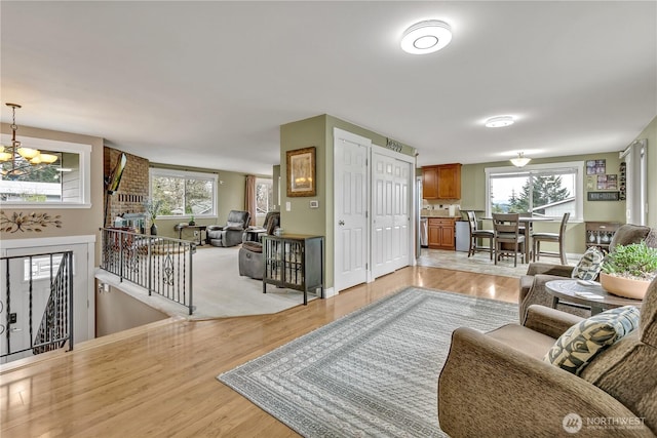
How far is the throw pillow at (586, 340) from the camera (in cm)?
103.8
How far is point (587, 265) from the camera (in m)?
2.330
